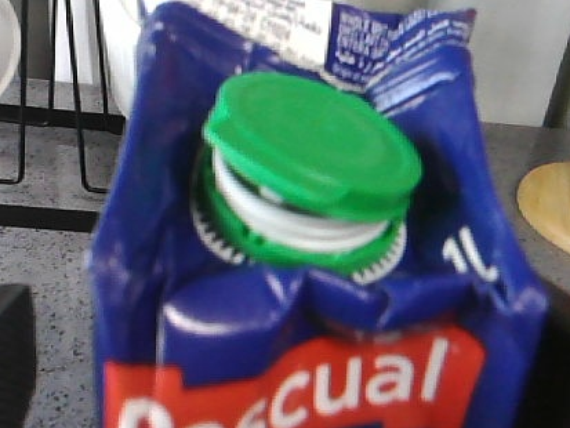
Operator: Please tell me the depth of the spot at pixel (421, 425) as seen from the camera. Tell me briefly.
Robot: The camera is 0.086 m from the spot at pixel (421, 425).
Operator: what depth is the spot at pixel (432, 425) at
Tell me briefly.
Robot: Maybe 0.086 m.
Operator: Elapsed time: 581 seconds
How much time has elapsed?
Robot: The elapsed time is 581 seconds.
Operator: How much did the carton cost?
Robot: Can't tell from the photo.
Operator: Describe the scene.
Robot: A blue Pascual carton with a green screw cap fills the middle of the view, standing on a speckled grey countertop. Behind it on the left is a black wire rack with white dishware, and a round light-wood object is at the right edge. Dark gripper parts show at the lower left and right edges.
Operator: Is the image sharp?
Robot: No, it's somewhat blurry.
